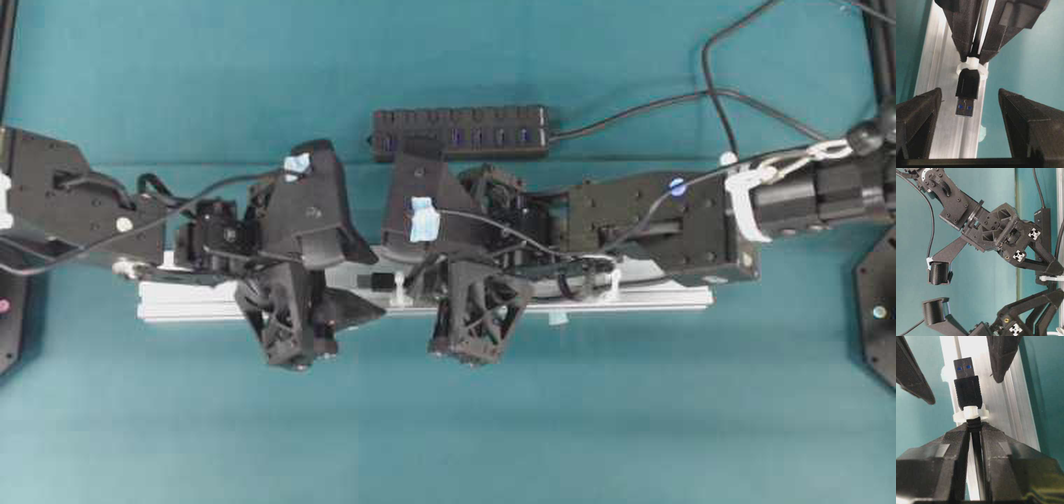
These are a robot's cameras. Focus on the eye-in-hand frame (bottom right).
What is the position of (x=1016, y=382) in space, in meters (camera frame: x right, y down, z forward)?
(0.029, -0.030, 0.198)

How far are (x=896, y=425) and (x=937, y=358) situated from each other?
0.240 feet

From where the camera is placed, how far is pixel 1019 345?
222mm

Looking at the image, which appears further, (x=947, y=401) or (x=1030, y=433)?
(x=947, y=401)

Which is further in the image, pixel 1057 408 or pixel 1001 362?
pixel 1057 408

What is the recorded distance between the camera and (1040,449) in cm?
21.3

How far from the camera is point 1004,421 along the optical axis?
7.64 inches

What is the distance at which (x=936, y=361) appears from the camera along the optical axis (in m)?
0.227

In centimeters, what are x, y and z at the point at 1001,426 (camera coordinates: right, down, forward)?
(1.7, 0.5, 19.4)

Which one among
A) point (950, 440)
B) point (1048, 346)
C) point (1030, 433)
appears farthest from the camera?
point (1048, 346)

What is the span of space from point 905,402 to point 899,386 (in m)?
0.016

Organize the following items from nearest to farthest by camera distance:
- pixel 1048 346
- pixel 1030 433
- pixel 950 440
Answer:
pixel 950 440
pixel 1030 433
pixel 1048 346

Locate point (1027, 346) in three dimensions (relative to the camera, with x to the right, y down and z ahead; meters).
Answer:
(0.042, -0.066, 0.221)

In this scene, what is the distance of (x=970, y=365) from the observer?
15.3 cm

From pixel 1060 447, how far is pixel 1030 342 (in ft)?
0.319

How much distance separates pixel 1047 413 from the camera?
215 millimetres

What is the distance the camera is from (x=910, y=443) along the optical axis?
0.224m

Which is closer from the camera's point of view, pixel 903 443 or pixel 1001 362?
pixel 1001 362

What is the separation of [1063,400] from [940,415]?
0.361 ft

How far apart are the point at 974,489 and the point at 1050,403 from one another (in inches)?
3.87

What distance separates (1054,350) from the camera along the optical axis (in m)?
0.219

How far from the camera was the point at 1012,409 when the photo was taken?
19.5cm

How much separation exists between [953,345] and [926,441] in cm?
8.8
